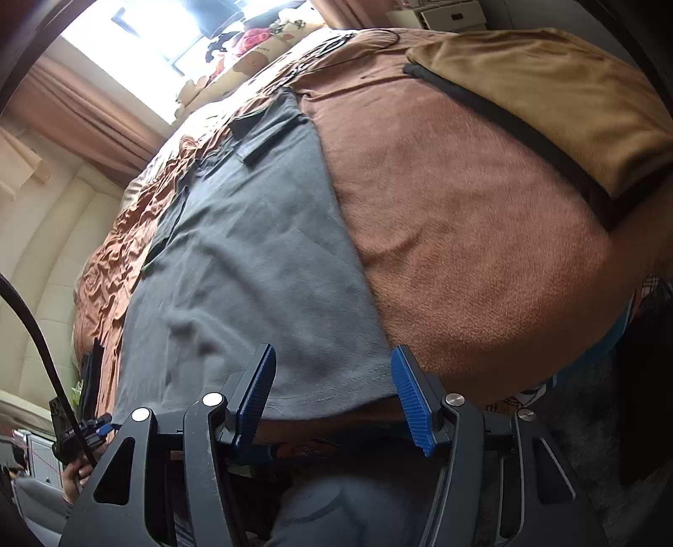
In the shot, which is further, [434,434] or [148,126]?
[148,126]

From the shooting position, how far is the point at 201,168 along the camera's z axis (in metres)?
0.605

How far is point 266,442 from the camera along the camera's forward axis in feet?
0.619

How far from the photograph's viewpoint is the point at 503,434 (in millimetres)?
60

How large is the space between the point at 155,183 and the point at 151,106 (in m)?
0.903

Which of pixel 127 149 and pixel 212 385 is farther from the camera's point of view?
pixel 127 149

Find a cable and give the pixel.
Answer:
(348, 39)

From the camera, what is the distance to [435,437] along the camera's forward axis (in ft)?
0.212

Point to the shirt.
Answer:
(252, 261)

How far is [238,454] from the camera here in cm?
6.1

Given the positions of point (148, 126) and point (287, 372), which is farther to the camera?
point (148, 126)

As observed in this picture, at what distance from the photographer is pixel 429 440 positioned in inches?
2.58

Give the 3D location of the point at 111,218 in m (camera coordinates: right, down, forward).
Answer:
(-1.496, -0.440, 1.300)

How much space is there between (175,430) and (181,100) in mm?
1944

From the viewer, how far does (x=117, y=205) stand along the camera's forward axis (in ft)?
4.506

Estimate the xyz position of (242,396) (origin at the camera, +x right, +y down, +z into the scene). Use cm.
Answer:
(-3.0, 3.7, 7.8)

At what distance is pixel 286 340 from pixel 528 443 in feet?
0.539

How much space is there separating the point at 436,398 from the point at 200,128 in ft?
4.531

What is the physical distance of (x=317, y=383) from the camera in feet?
0.524
